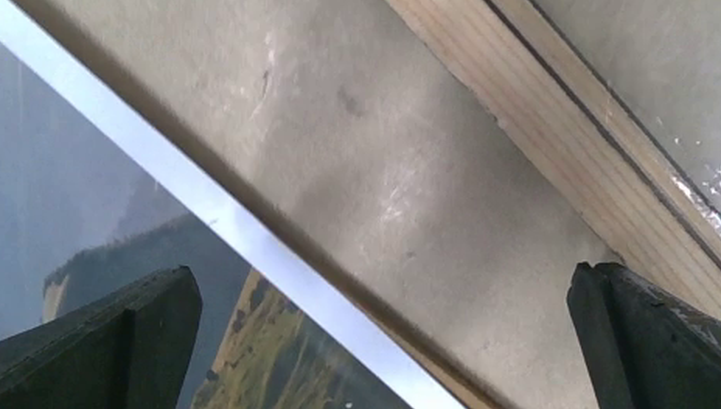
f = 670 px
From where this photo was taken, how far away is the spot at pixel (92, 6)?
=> 16.8 centimetres
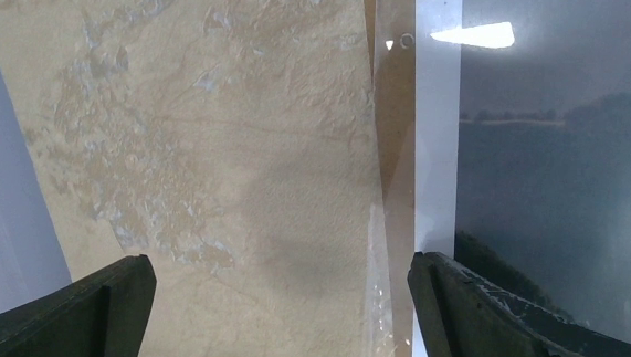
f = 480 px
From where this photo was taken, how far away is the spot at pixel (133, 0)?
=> 18.1 centimetres
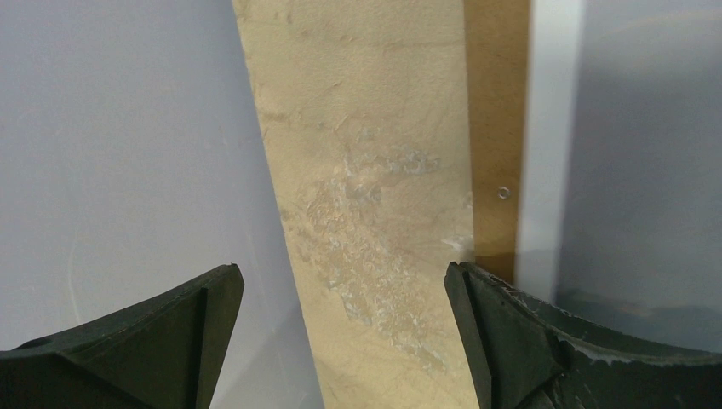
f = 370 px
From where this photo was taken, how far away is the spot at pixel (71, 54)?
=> 18.6 centimetres
